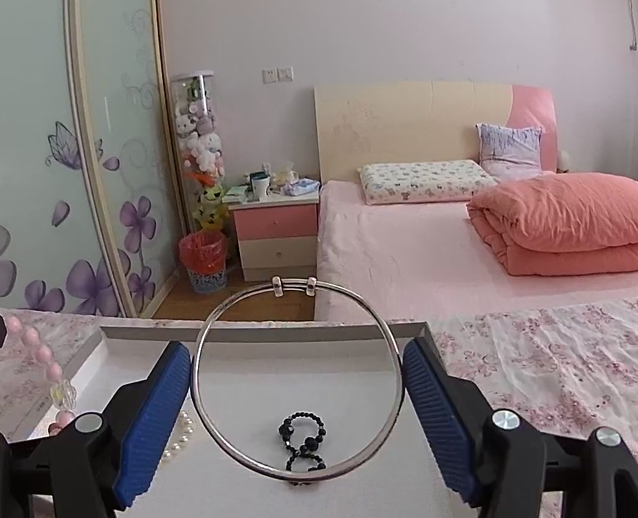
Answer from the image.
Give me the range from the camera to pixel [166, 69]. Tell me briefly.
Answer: Pixel [166, 69] appears at a camera distance of 198 cm.
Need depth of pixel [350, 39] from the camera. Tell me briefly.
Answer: The depth of pixel [350, 39] is 191 cm.
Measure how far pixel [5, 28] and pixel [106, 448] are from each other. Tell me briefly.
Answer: The distance of pixel [5, 28] from pixel [106, 448] is about 144 cm.
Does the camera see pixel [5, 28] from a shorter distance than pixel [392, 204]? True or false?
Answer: True
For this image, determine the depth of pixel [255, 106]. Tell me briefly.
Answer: The camera sees pixel [255, 106] at a depth of 208 cm.
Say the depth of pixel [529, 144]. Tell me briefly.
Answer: Pixel [529, 144] lies at roughly 190 cm from the camera.
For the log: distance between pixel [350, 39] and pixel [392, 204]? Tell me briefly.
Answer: The real-world distance between pixel [350, 39] and pixel [392, 204] is approximately 102 cm.
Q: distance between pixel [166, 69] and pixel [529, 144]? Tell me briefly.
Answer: The 3D distance between pixel [166, 69] and pixel [529, 144] comes to 221 cm.
